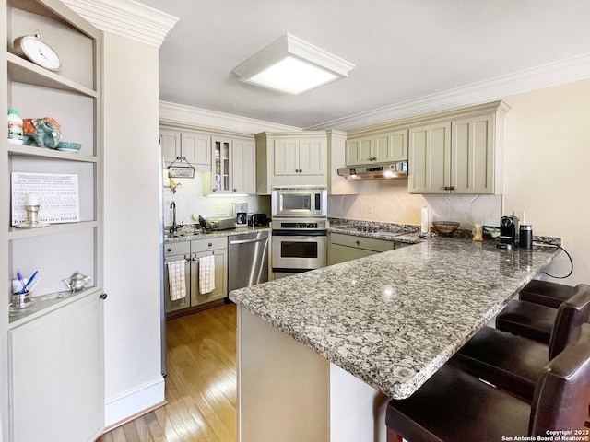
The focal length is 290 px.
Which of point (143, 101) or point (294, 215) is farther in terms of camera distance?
point (294, 215)

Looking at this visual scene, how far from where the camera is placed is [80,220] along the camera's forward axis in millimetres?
1539

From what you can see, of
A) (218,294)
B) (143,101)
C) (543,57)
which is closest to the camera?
(143,101)

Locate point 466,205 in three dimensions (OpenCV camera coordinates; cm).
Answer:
(187, -17, 315)

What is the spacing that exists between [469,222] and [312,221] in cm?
186

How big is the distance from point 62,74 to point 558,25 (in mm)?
2993

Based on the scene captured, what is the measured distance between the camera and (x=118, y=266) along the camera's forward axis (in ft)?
5.57

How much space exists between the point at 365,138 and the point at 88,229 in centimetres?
324

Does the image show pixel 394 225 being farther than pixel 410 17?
Yes

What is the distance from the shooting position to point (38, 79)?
135 cm

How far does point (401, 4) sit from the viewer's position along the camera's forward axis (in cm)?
170

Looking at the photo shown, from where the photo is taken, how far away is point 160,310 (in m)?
1.97

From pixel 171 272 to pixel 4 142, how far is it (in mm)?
2163

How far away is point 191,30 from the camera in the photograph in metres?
1.97

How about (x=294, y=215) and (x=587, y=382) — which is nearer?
(x=587, y=382)

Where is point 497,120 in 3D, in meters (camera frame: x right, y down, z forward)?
(1.89, -0.94, 2.70)

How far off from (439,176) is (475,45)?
1267 mm

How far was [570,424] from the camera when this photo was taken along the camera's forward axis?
69 cm

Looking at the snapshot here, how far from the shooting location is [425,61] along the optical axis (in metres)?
2.42

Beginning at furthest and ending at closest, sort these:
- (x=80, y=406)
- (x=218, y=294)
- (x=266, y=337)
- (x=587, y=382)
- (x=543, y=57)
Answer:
(x=218, y=294)
(x=543, y=57)
(x=80, y=406)
(x=266, y=337)
(x=587, y=382)

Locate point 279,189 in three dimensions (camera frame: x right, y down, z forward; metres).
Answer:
(-0.21, -0.45, 4.07)

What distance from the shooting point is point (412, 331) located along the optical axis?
878mm

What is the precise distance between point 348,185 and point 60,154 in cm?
339
